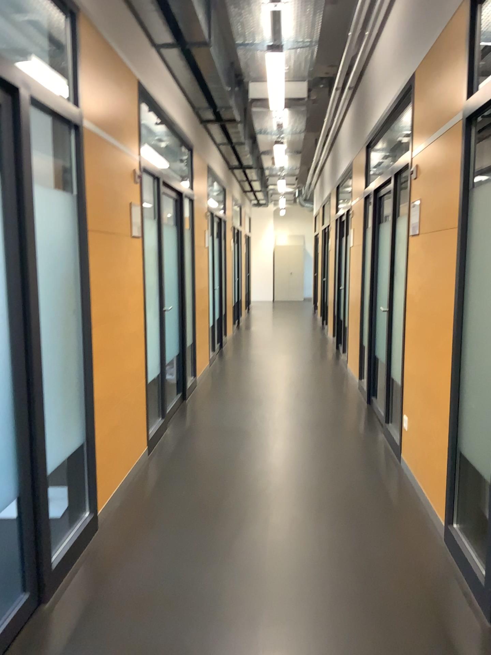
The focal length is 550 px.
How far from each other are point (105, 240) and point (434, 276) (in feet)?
5.91

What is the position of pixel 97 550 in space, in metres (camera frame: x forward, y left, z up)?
(2.71, 0.74, -1.12)

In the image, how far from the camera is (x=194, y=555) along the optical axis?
265 centimetres

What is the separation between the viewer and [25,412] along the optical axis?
214 cm

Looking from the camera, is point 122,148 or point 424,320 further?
point 122,148

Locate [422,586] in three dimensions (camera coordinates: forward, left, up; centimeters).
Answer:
(239, -77, -114)

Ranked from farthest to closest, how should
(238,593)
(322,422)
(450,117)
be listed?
(322,422) → (450,117) → (238,593)

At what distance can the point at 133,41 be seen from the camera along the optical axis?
341 centimetres

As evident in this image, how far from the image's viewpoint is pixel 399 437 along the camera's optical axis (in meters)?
3.85

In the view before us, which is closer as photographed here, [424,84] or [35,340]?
[35,340]

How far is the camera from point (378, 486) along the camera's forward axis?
3447 millimetres

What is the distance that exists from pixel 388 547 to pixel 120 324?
197cm

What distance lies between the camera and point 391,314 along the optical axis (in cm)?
407

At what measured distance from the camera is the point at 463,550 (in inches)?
99.0

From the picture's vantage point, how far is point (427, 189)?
3.05m

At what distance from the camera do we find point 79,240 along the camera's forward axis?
2697mm

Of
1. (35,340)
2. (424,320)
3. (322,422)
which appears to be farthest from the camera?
(322,422)

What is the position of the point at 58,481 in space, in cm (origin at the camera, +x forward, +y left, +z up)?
(246, 85, -70)

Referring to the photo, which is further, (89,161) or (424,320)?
(424,320)

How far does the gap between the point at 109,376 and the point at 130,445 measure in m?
0.70

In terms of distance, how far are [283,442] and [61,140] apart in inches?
108

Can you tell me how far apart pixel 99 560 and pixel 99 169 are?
200 centimetres

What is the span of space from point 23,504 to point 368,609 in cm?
145
